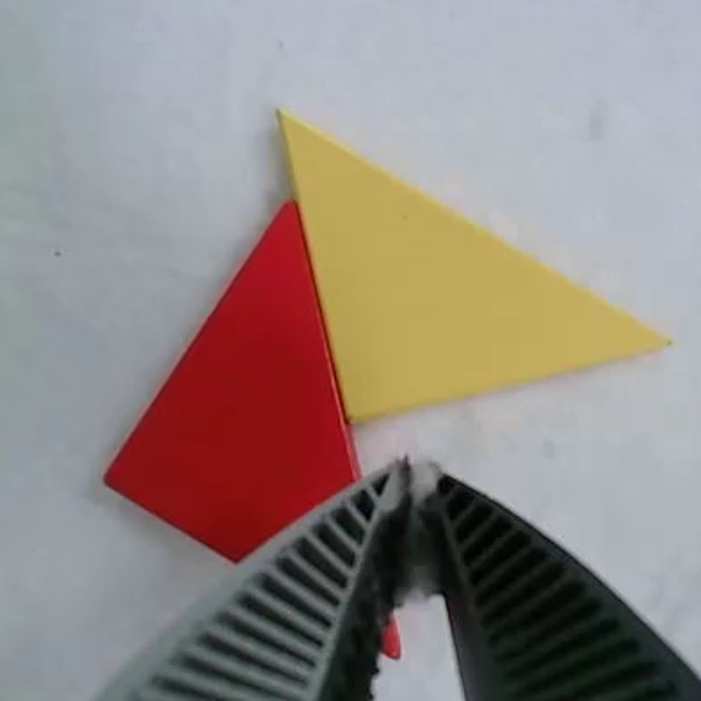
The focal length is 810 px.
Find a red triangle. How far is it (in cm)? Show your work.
Pixel: (242, 401)
Edges: (194, 339), (351, 444)
Size in the image = sqrt((351 - 194)^2 + (444 - 339)^2) = 189 px
Actual size ≈ 3.7 cm
Distance from the camera = focal length * actual size / size in the image = 810 * 3.7 / 189 = 15.9 cm
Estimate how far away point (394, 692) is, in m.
0.157
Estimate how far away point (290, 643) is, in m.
0.088
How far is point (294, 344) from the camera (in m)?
0.159
